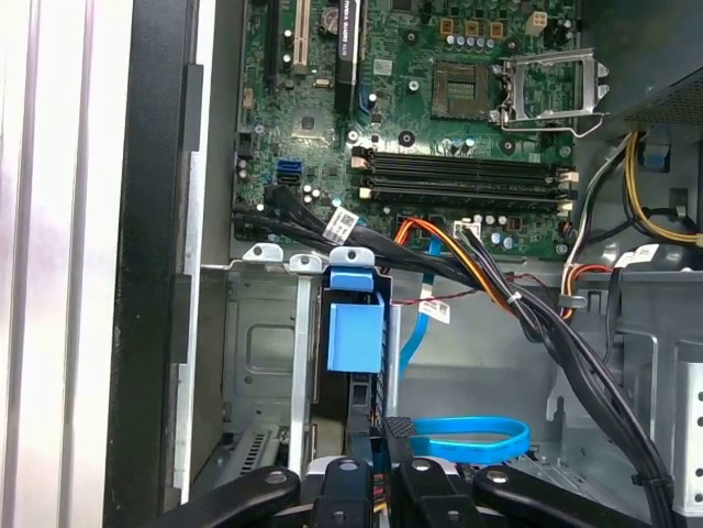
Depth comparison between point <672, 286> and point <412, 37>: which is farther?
Point <412, 37>
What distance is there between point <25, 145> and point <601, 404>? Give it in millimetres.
Approximately 410 mm
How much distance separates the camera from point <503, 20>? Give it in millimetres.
Approximately 319 mm
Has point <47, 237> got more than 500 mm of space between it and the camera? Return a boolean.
False
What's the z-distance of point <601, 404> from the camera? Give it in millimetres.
Approximately 211 mm
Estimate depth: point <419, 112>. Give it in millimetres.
Approximately 316 mm
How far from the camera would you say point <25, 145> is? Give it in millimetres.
Approximately 320 mm
